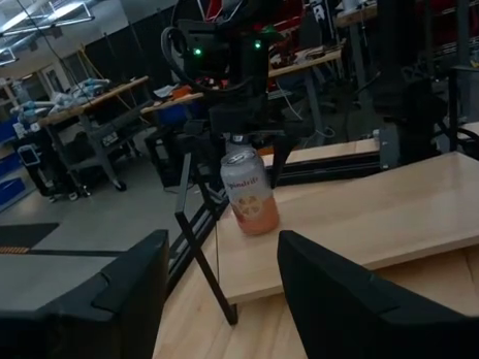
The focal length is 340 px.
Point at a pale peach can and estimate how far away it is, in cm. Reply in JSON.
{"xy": [248, 189], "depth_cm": 47.2}
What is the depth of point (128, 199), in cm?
351.4
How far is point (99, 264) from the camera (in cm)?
252.4
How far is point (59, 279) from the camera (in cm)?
253.8
